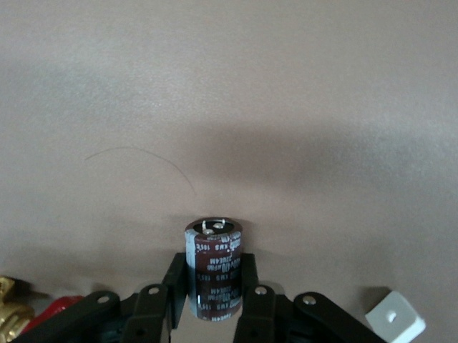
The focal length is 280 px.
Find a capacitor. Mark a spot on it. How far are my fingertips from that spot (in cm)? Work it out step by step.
Where the fingertips would meet: at (213, 279), depth ≈ 16.4 cm
Capacitor: at (213, 268), depth ≈ 13.6 cm
Forward = object depth − fingertip depth = 13.6 − 16.4 = -2.8 cm
Right of the fingertips ≈ 0.2 cm
Down from the fingertips ≈ -1.6 cm
Straight-line distance = √(forward² + right² + down²) = √((-2.8)² + 0.2² + (-1.6)²) = 3.2 cm
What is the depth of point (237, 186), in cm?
15.7
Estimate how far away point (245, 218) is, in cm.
16.0
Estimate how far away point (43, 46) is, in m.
0.145
